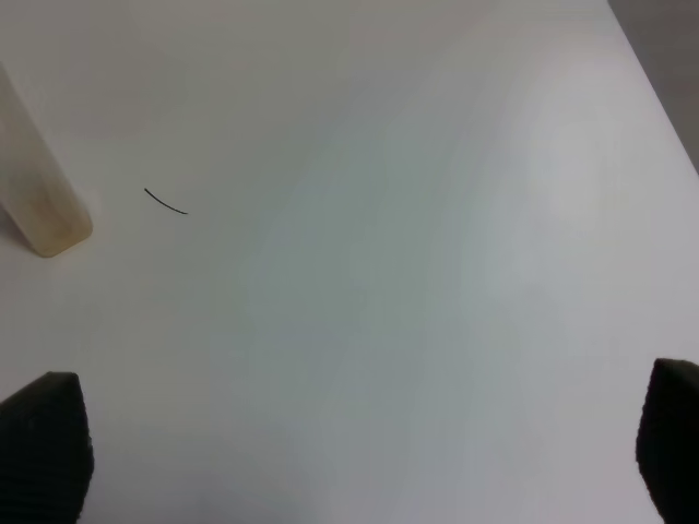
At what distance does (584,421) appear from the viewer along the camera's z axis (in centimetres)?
36.8

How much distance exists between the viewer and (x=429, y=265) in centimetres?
42.7

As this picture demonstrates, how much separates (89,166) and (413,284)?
0.246m

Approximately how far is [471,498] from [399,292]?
0.429 feet

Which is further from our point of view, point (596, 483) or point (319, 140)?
point (319, 140)

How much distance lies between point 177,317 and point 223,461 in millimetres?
97

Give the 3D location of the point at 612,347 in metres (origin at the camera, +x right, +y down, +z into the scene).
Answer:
(0.158, 0.049, 0.396)

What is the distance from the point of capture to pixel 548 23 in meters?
0.595

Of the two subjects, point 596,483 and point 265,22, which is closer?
point 596,483

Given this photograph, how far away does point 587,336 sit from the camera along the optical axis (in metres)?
0.400

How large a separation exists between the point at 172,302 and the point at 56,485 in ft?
1.044

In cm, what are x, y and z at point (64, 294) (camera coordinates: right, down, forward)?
(-17.4, 1.7, 40.8)

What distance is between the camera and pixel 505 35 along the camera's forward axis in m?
0.584

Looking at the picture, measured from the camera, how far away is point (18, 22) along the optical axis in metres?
0.576

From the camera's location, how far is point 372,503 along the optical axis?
0.336m

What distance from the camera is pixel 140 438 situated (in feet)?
1.164

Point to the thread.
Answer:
(161, 202)

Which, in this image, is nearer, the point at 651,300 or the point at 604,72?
the point at 651,300
